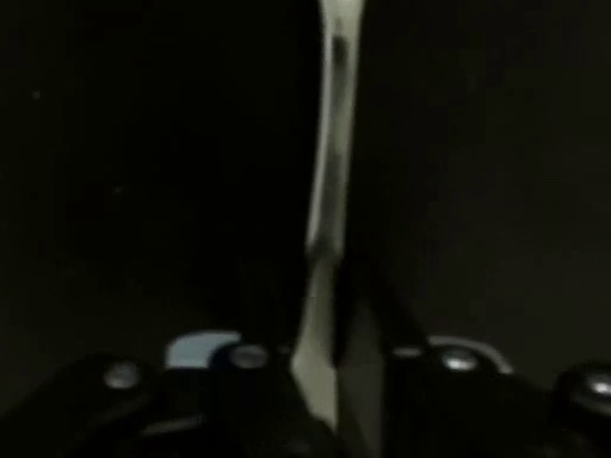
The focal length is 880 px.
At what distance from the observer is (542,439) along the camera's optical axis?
4.29 inches

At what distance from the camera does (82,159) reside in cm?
15.6

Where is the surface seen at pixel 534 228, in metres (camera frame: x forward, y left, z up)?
(0.181, -0.043, 0.000)

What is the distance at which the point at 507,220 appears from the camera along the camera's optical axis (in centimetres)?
17.9

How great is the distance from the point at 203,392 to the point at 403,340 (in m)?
0.036

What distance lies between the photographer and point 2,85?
5.86 inches

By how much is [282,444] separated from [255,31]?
0.082 m

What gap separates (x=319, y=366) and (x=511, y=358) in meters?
0.040

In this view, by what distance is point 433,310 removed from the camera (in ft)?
0.595

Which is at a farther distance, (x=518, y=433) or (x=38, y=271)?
(x=38, y=271)

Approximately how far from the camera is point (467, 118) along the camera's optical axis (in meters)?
0.172

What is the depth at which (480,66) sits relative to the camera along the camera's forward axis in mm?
169

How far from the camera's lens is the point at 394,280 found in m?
0.178

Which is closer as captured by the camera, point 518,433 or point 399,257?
point 518,433

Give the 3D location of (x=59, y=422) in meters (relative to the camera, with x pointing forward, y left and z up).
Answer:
(0.108, 0.031, -0.025)

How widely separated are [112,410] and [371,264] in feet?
0.246

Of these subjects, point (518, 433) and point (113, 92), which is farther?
point (113, 92)
